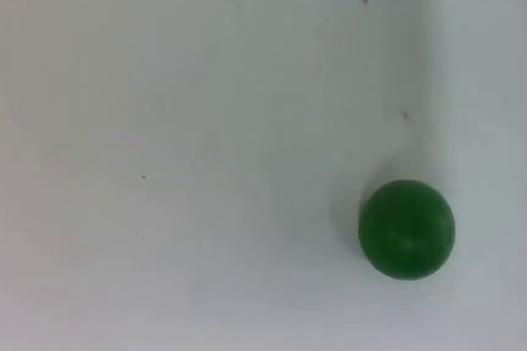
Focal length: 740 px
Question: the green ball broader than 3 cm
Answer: Yes.

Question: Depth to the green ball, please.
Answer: 32.2 cm.

